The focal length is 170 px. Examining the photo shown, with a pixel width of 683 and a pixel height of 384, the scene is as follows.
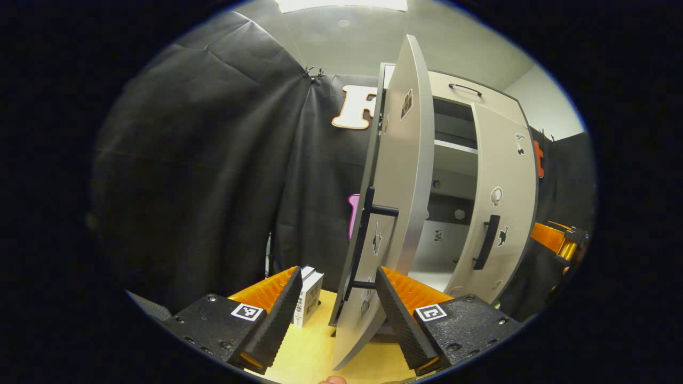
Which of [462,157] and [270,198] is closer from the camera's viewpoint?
[462,157]

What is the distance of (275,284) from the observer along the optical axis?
0.348 feet

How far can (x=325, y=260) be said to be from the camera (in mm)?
756

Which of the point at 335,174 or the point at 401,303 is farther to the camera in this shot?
the point at 335,174

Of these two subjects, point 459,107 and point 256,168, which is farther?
point 256,168

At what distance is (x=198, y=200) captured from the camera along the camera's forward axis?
34.6cm

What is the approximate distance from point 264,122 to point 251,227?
1.458 feet

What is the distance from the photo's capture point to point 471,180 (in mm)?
537

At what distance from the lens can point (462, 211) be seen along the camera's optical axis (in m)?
0.532

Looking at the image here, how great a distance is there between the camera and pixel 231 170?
446 millimetres

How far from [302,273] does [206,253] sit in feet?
1.066

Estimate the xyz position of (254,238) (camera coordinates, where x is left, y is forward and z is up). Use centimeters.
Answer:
(32.9, 57.6, -19.1)

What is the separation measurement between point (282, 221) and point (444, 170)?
71.6cm

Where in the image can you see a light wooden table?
(309,352)

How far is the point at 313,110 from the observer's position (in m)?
0.759

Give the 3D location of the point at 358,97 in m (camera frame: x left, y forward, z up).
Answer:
(-0.087, 0.716, 0.548)

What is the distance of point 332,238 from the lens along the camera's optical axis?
750mm

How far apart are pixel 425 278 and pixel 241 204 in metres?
0.658
